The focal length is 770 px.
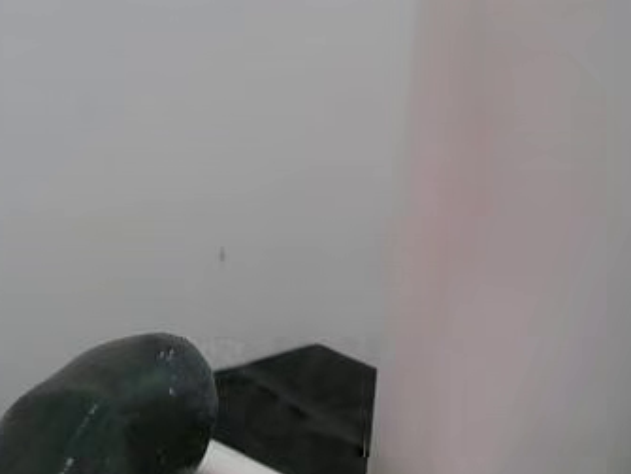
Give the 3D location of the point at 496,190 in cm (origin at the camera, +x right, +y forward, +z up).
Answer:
(1.7, 7.2, 0.4)

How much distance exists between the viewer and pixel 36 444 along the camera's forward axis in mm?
65

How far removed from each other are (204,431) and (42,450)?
0.083 ft

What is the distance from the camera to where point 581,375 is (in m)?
0.073

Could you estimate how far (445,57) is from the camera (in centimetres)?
7.4

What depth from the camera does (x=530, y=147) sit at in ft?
0.231

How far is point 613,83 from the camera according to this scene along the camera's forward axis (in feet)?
0.221

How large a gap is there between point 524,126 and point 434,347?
0.079ft

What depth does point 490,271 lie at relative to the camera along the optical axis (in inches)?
2.90

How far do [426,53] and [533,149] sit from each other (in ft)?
0.050

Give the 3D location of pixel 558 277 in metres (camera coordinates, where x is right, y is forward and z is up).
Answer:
(0.023, 0.071, -0.004)

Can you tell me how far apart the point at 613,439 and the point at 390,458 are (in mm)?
24

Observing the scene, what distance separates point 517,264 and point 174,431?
0.039 meters

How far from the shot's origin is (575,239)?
7.0 cm

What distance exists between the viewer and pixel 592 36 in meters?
0.067

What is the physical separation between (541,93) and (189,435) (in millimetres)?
51

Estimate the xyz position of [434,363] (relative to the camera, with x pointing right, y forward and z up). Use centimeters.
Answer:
(1.2, 7.9, -1.3)

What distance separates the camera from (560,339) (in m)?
0.073
